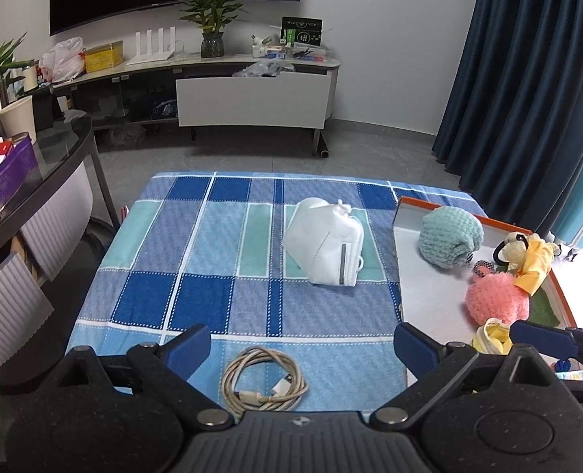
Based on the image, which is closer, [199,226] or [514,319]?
[514,319]

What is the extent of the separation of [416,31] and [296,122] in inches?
34.99

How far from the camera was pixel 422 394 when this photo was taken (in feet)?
0.208

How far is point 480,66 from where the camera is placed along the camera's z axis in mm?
1087

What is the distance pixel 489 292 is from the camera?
0.830 feet

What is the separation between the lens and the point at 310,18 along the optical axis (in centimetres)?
121.9

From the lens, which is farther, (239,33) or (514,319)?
(239,33)

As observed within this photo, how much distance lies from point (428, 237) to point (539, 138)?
1.030 m

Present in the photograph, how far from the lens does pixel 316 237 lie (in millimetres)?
322

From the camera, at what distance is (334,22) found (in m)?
1.236

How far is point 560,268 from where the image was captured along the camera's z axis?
950mm

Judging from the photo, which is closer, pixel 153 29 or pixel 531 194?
pixel 531 194

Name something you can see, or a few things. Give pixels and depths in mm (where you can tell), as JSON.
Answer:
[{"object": "orange-rimmed tray", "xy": [434, 300], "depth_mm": 306}, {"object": "blue checked cloth", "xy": [206, 264], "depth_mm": 325}, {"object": "pink pom-pom", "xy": [498, 298], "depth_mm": 244}, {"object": "teal knit ball", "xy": [450, 237], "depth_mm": 308}, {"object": "yellow-clad plush", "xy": [527, 256], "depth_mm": 265}, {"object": "coiled cable", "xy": [263, 380]}]

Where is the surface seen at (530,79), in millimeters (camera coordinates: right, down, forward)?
(921, -647, 791)

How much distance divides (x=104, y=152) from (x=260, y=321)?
4.980ft

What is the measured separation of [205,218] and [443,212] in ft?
0.977

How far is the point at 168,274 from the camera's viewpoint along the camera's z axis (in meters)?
0.310

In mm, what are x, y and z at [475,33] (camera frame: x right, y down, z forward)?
(899, -1050, 1051)
